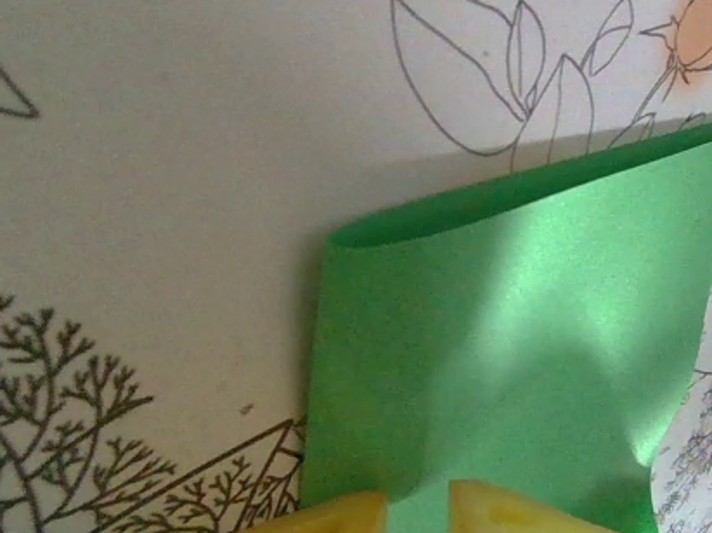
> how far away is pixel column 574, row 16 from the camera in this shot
Roughly 7.7 centimetres from the viewpoint.
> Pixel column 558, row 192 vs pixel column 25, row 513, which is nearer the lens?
Pixel column 25, row 513, by the look of it.
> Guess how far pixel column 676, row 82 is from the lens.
It's roughly 9.6 centimetres from the lens.
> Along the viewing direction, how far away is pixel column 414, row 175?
About 7.2 centimetres.
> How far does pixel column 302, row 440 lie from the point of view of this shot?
Around 7.9 centimetres.
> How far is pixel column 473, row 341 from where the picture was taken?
8.6 centimetres from the camera.
